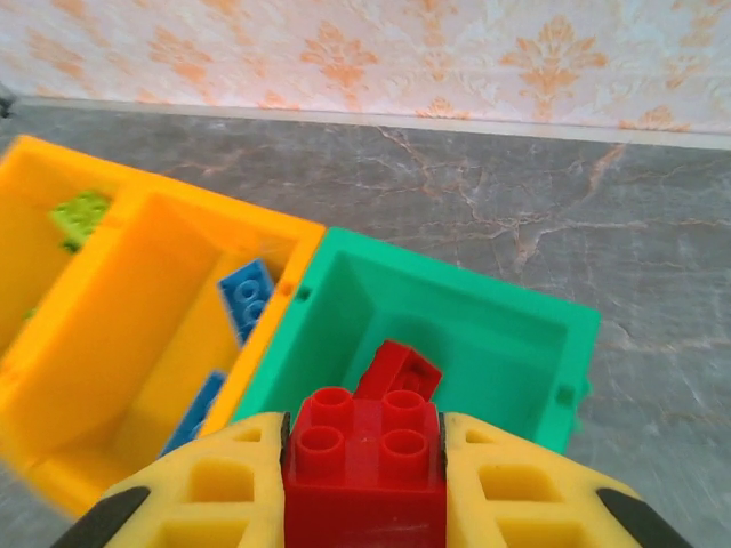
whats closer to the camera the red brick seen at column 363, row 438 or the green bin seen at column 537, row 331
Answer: red brick
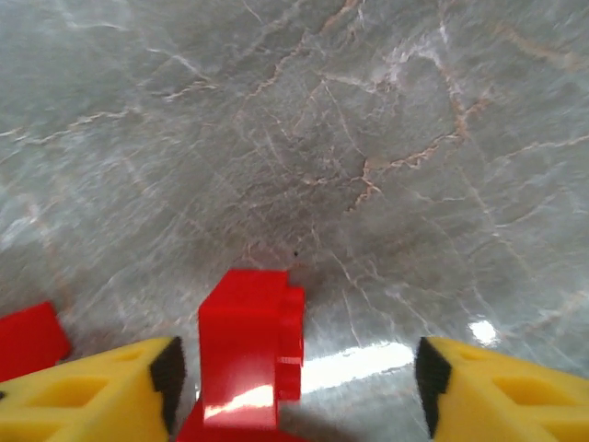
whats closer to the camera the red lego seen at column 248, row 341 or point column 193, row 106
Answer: red lego seen at column 248, row 341
